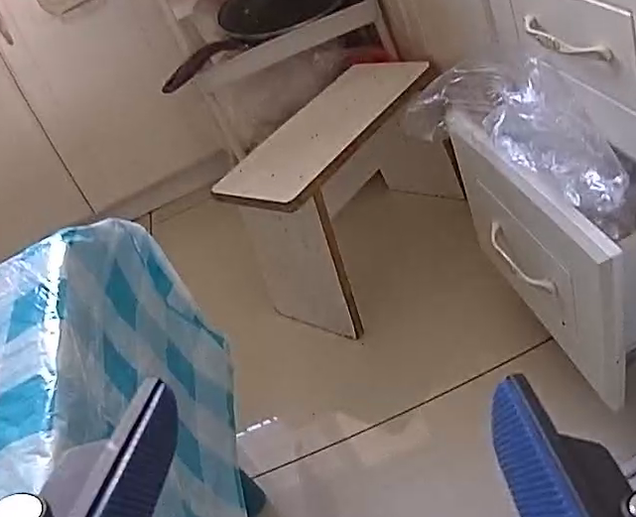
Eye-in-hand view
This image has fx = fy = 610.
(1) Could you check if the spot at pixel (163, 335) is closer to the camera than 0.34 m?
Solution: No.
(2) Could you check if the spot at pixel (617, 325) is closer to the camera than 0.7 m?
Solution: Yes.
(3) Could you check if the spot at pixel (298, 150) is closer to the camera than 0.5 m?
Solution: No.
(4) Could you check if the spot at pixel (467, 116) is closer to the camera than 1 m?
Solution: Yes.
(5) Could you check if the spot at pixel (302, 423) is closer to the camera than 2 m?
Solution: Yes.
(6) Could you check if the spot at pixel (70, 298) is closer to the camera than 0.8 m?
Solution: Yes.
